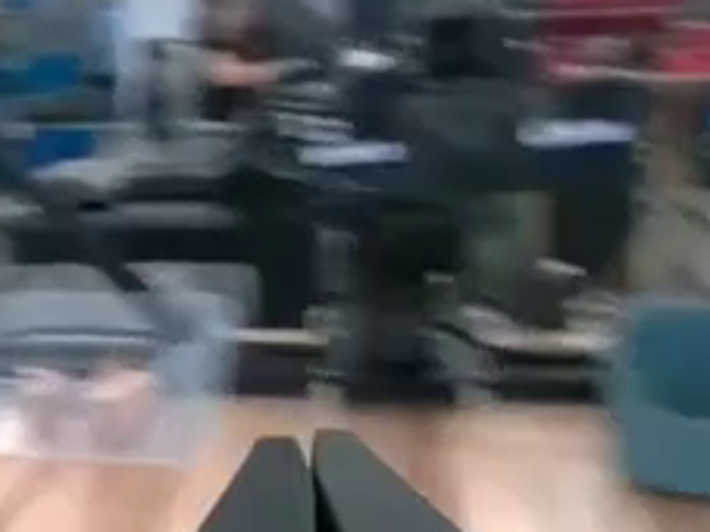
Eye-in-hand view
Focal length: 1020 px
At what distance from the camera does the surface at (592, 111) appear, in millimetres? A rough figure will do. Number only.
610
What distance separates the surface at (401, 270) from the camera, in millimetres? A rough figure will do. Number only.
747
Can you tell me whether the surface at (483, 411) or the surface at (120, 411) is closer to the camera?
surface at (120, 411)
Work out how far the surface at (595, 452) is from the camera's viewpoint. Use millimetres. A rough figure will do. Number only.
674
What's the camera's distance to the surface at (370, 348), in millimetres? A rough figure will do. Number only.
763
